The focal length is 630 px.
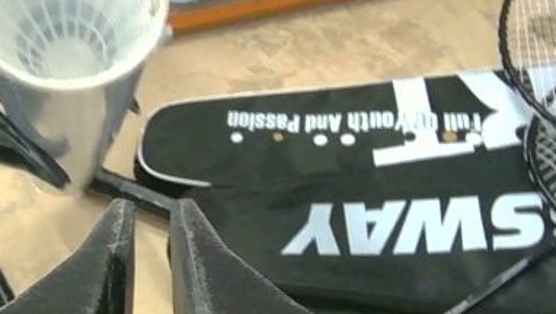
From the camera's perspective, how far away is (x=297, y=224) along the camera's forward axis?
53.3cm

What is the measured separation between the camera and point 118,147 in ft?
2.08

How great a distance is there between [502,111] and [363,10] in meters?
0.20

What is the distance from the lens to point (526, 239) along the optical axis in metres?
0.52

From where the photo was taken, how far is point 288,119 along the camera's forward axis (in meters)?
0.61

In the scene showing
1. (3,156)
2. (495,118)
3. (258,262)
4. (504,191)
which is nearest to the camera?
(3,156)

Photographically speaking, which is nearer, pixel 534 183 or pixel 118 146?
pixel 534 183

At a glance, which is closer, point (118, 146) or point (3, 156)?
point (3, 156)

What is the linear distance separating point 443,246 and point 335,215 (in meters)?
0.08

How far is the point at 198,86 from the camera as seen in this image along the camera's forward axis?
675 mm

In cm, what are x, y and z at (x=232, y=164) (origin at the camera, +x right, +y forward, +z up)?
(-4.4, 58.4, -0.7)

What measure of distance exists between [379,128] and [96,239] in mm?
505

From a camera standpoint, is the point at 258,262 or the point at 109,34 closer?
the point at 109,34

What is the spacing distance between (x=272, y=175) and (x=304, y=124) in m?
0.07

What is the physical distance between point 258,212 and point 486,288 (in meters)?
0.18

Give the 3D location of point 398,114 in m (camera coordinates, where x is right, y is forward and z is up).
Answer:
(0.106, 0.606, 0.039)

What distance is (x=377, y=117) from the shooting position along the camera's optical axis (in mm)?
605

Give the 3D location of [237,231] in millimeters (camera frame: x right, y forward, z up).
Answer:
(-35, 525, -62)

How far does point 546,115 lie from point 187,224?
1.654 ft

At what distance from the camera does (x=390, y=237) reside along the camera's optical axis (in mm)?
527

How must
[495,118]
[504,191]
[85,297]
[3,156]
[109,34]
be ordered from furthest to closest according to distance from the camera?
1. [495,118]
2. [504,191]
3. [3,156]
4. [109,34]
5. [85,297]

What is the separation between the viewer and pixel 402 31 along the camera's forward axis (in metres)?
0.69

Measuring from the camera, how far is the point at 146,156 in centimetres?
58.9
